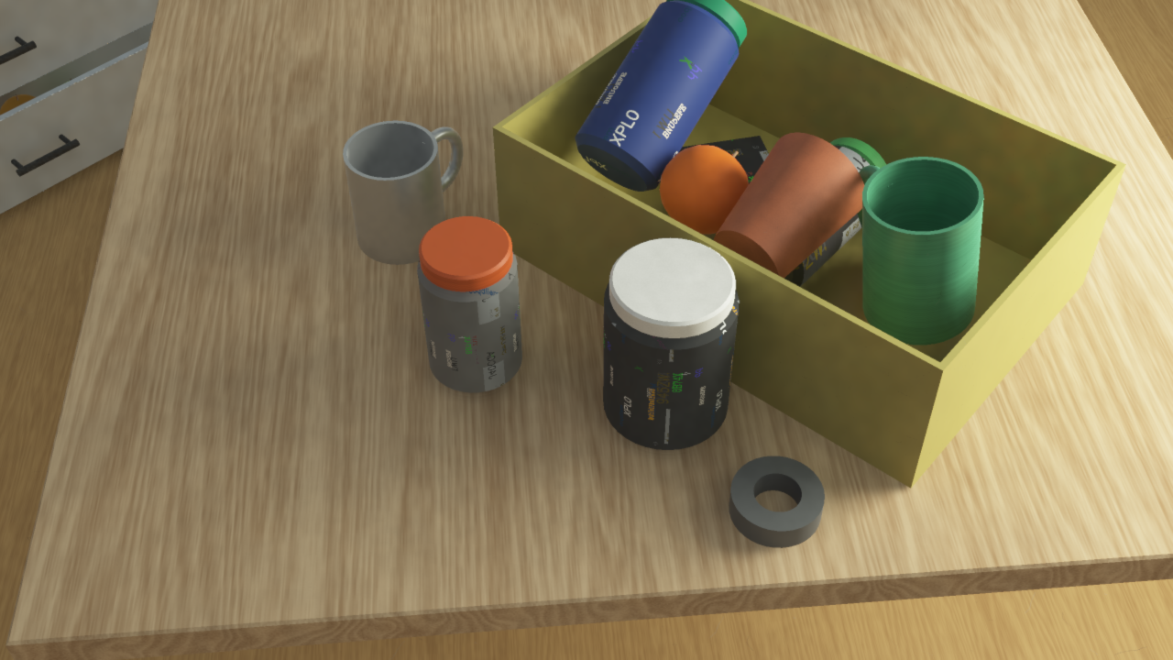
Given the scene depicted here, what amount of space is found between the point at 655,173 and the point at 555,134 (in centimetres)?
9.9

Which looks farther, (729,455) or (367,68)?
(367,68)

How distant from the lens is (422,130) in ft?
3.500

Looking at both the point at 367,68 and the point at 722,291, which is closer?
the point at 722,291

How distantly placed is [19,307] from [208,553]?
3.872 feet

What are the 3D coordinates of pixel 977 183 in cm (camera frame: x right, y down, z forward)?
(25.9, -9.7, 90.6)

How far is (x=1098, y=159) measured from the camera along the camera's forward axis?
38.98 inches

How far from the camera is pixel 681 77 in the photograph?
40.35 inches

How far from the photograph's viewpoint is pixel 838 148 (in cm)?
107.3

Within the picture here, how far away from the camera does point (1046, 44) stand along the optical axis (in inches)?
50.90

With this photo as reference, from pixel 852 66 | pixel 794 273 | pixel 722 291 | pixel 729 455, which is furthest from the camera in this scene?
pixel 852 66

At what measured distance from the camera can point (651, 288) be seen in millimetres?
886

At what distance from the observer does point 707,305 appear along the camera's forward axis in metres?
0.874

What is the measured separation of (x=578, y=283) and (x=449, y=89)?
28.9 cm

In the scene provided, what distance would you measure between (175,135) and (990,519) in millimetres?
757

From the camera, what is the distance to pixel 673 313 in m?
0.869

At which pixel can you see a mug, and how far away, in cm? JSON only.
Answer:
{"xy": [915, 265], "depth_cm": 90.1}

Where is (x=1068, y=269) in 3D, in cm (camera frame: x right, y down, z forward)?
(35.2, -4.4, 99.9)
